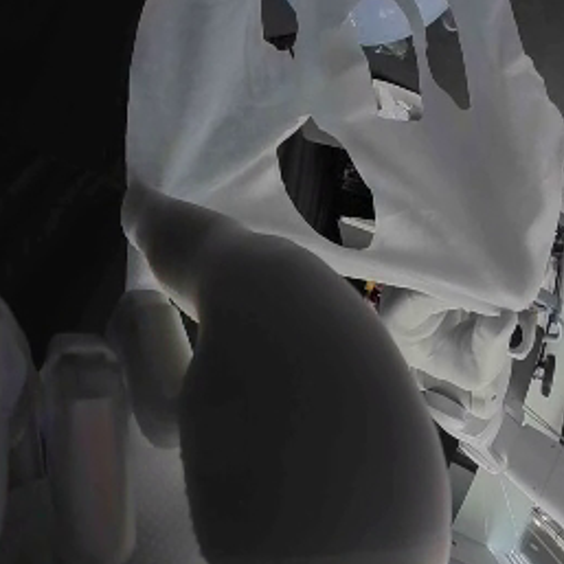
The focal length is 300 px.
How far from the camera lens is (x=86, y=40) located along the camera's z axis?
1.394ft

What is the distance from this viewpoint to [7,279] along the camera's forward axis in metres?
0.380

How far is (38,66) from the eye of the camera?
354 millimetres

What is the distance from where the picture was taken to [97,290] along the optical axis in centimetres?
60.7

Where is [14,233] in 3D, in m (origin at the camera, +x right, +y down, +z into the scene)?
(-0.470, -0.081, 0.381)

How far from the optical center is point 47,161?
420 mm

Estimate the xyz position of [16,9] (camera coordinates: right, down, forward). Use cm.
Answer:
(-40.8, -39.2, 28.3)

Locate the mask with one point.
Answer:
[341,108]

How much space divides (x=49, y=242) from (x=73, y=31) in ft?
1.132

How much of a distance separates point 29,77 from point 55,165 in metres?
0.148

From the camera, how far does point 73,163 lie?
18.83 inches

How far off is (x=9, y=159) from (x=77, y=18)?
25.8cm

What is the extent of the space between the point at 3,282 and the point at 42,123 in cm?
25.1

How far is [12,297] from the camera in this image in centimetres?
39.3

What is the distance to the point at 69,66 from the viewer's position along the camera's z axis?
0.410m

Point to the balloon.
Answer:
(380, 20)
